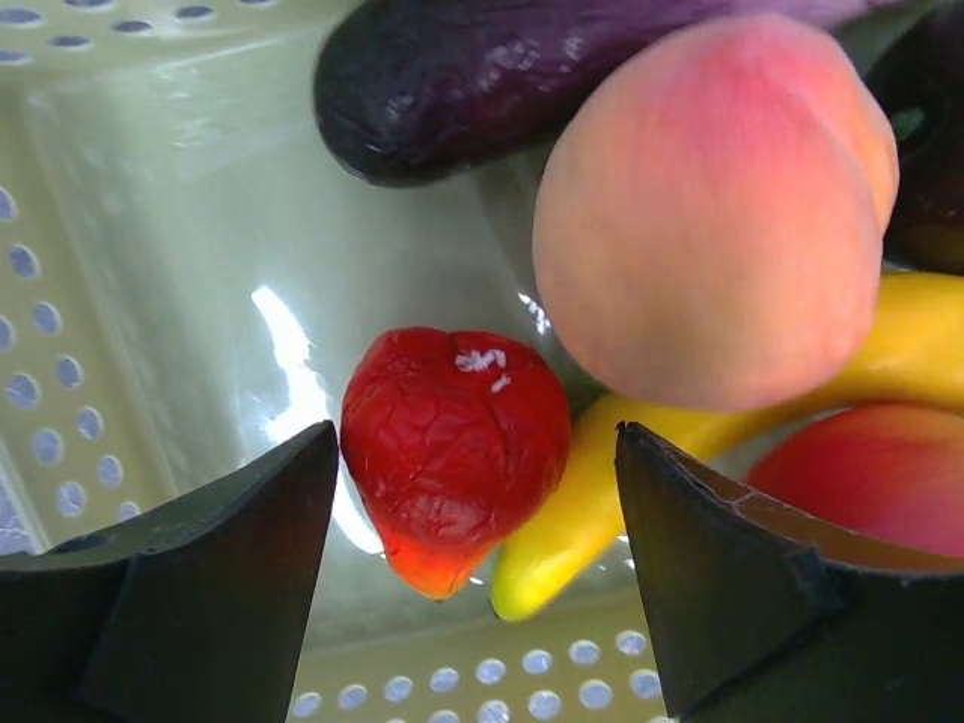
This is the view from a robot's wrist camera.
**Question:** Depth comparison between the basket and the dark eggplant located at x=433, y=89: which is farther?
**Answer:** The basket lies farther out.

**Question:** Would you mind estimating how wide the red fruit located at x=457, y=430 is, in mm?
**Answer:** My estimate is 52 mm.

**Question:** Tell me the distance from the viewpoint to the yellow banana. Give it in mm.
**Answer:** It's about 136 mm away.

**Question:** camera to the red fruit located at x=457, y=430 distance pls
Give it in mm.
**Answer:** I'd say 123 mm.

